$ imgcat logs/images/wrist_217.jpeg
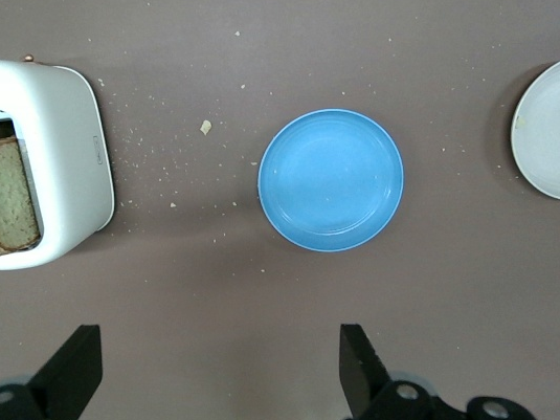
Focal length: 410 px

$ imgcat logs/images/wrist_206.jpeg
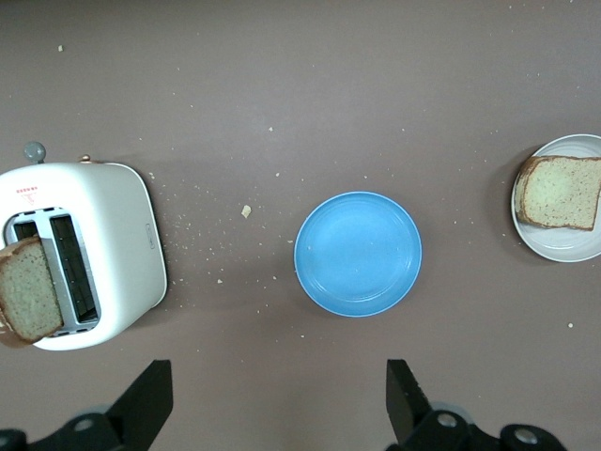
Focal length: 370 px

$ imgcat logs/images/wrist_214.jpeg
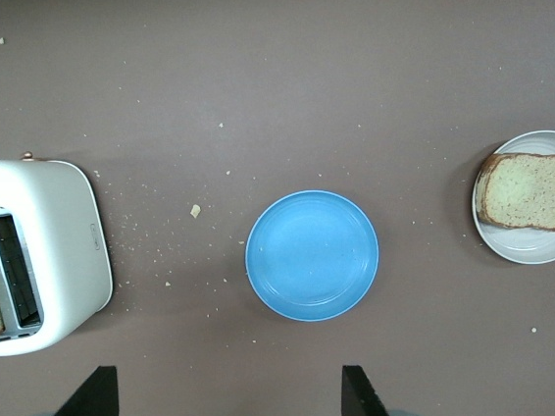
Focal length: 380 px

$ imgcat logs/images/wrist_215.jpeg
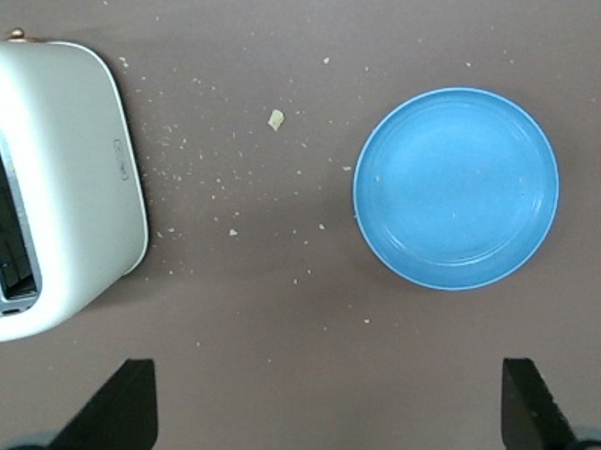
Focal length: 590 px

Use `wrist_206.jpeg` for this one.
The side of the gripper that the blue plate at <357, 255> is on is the right.
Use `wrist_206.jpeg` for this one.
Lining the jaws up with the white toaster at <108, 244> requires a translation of 22 centimetres left and 2 centimetres up.
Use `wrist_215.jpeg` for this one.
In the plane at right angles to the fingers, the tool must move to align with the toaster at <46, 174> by 22 centimetres left and 2 centimetres up.
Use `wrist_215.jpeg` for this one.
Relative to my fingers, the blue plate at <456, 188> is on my right.
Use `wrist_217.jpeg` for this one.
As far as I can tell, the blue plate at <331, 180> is 57 centimetres from the camera.
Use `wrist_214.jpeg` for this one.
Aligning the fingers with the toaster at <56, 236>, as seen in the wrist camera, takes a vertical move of 3 centimetres up.
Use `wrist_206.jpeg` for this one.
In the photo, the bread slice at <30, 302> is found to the left of the gripper.
